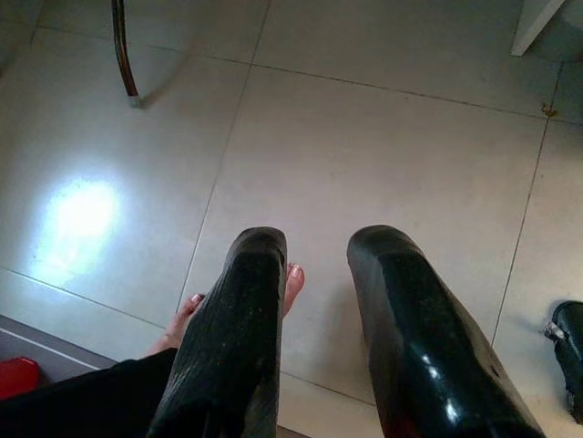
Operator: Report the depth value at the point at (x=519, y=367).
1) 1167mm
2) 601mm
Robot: 2)
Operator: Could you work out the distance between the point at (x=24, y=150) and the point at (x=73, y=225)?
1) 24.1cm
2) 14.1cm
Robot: 1)
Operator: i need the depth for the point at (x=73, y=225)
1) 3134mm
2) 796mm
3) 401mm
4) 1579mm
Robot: 2)
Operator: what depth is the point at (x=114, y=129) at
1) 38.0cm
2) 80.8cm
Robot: 2)
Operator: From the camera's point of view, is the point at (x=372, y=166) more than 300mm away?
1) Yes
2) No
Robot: 1)
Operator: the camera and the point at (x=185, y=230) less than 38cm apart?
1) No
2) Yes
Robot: 1)
